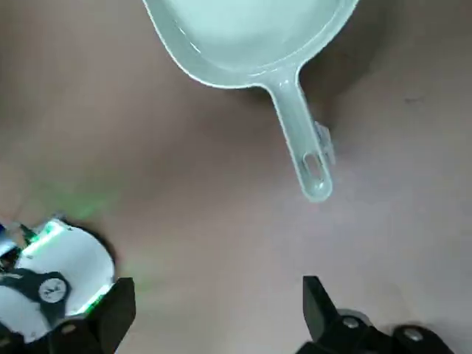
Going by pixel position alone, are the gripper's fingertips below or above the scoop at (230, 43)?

Below.

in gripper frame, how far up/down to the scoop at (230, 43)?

7.5 inches up.

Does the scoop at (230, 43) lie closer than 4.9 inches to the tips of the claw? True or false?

False.

